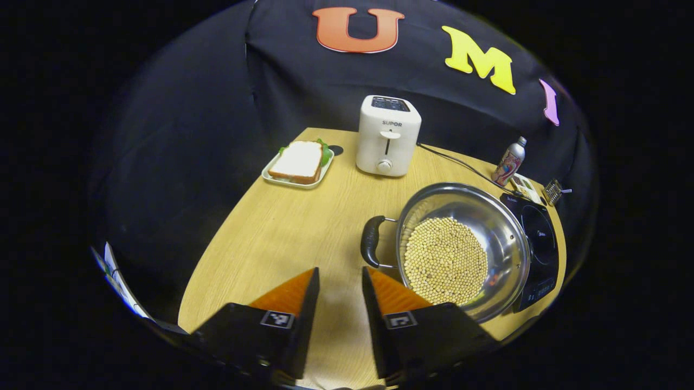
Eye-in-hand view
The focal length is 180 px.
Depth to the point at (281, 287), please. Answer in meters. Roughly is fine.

Somewhere near 0.10 meters.

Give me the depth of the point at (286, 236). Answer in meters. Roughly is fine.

0.25 meters from the camera.

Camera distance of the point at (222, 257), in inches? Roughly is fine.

That's 8 inches.

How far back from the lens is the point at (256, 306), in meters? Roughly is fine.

0.07 meters or so.

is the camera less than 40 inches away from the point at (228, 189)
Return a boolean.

True

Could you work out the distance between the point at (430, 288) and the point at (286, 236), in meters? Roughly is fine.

I get 0.24 meters.

